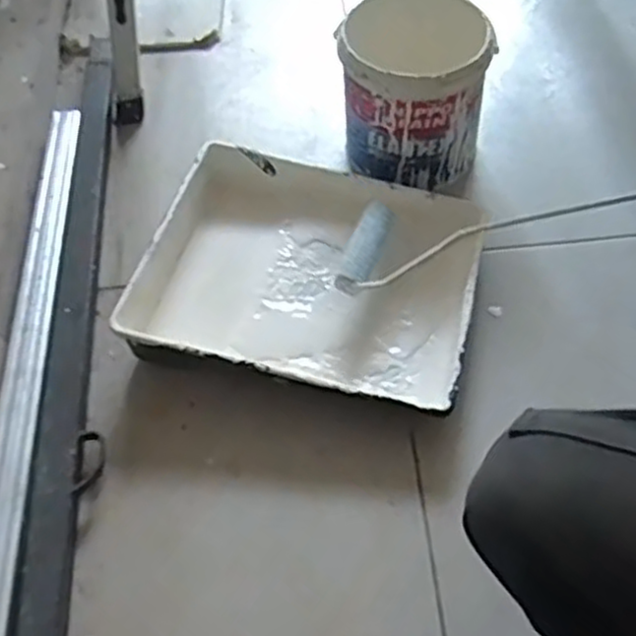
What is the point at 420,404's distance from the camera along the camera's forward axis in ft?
2.41

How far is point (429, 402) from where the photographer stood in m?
0.73

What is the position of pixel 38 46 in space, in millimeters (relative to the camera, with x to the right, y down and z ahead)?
(-416, -405, 1089)

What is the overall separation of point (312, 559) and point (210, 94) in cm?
67.2

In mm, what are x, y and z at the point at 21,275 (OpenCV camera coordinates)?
(-331, -51, 853)

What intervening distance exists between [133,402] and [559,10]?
914 mm

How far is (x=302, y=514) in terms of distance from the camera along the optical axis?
729 millimetres

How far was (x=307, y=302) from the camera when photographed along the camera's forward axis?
839mm

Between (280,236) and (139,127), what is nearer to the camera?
(280,236)

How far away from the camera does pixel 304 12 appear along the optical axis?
119.4cm

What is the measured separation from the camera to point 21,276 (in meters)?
0.85

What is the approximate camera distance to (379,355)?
799mm

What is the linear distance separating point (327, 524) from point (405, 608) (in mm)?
100

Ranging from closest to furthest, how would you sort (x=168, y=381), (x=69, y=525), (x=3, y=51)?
1. (x=69, y=525)
2. (x=168, y=381)
3. (x=3, y=51)

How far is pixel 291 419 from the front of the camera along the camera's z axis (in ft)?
2.63

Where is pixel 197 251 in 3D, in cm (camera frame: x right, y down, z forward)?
(-14.1, -8.0, 87.9)

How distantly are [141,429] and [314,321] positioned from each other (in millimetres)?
210

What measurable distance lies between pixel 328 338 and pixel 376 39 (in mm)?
393

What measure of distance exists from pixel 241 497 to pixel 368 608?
0.510 feet

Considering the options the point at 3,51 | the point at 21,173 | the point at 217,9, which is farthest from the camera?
the point at 217,9

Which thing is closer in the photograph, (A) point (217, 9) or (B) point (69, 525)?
(B) point (69, 525)

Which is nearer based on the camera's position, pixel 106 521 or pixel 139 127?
pixel 106 521

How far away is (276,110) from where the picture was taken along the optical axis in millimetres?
1045
